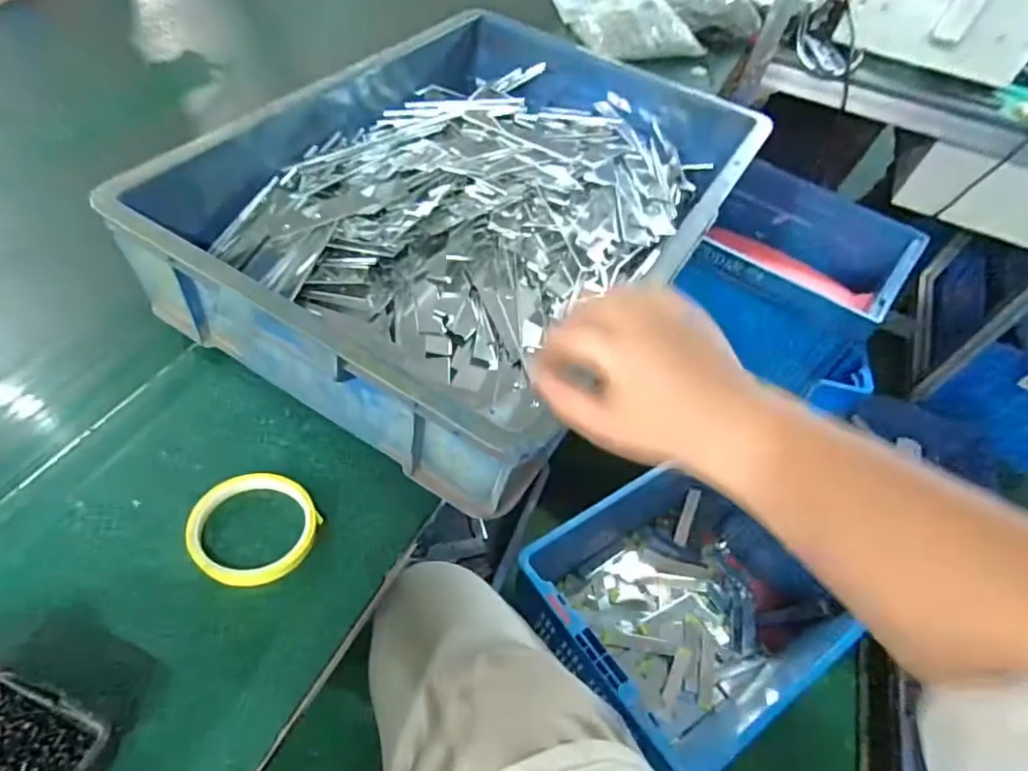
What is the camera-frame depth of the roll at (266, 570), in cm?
44.0
